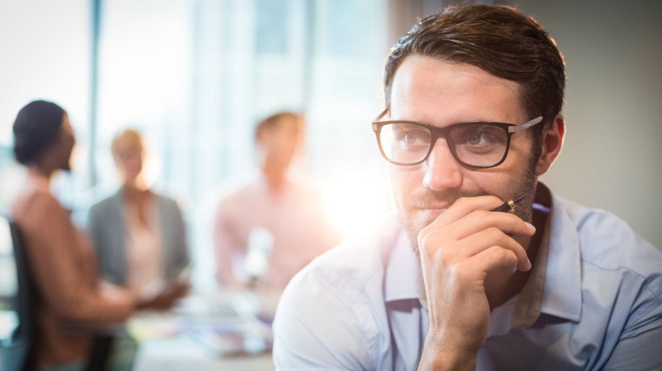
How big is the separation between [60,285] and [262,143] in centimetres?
124

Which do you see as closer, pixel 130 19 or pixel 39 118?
pixel 39 118

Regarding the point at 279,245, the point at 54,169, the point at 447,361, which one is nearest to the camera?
the point at 447,361

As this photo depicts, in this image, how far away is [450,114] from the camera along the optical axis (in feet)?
1.89

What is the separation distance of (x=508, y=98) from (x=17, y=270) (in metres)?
0.98

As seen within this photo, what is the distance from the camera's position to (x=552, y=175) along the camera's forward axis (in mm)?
690

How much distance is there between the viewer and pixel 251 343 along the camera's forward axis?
1.26 metres

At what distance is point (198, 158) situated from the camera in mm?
3438

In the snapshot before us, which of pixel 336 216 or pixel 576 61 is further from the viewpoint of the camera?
pixel 336 216

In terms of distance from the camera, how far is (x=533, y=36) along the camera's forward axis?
60 centimetres

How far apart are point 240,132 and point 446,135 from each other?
3.01 m

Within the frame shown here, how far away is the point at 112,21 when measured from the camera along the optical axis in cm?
202

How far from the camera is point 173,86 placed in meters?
3.30

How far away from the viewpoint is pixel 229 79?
3430 mm

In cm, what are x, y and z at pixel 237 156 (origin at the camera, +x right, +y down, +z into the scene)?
(-62, -19, 350)

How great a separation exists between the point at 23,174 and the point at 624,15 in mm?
989

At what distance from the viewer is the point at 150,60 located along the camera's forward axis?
3.26 meters

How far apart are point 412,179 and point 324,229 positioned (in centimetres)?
171

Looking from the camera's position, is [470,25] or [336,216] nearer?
[470,25]

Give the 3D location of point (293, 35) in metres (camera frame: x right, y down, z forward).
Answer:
(-0.25, -1.01, 3.52)

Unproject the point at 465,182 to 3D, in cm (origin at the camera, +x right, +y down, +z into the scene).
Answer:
(15, 0, 57)

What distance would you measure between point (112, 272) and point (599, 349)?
2.05 m

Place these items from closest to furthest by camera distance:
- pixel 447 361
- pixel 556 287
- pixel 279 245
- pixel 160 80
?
pixel 447 361 → pixel 556 287 → pixel 279 245 → pixel 160 80
